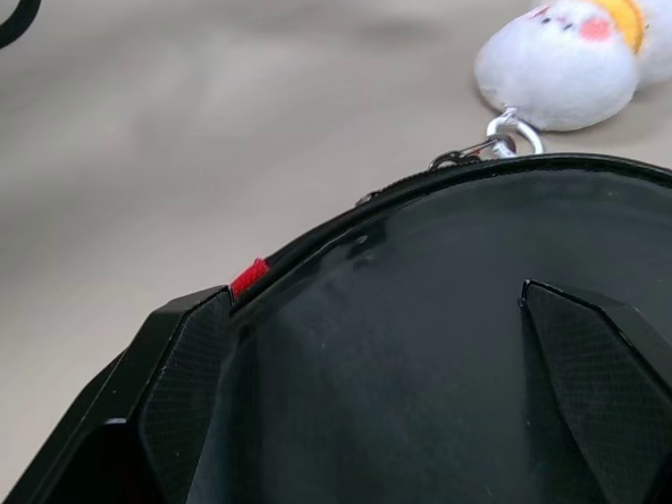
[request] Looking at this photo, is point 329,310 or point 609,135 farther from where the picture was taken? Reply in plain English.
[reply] Seen from the camera, of point 329,310 and point 609,135 the further one is point 609,135.
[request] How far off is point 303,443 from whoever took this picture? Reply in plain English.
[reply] The picture puts point 303,443 at a depth of 9.2 cm.
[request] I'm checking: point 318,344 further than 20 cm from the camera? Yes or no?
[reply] No.
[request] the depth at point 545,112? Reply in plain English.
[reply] From the look of it, point 545,112 is 15.5 cm from the camera.
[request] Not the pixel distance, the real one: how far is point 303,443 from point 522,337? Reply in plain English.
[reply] The direct distance between point 303,443 and point 522,337 works out to 5.4 cm.
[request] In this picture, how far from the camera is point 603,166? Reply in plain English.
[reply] From where the picture was taken, point 603,166 is about 12.0 cm away.
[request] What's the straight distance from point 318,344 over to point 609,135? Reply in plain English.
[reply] The straight-line distance between point 318,344 and point 609,135 is 13.1 cm.
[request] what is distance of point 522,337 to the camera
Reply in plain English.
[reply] The depth of point 522,337 is 10.1 cm.
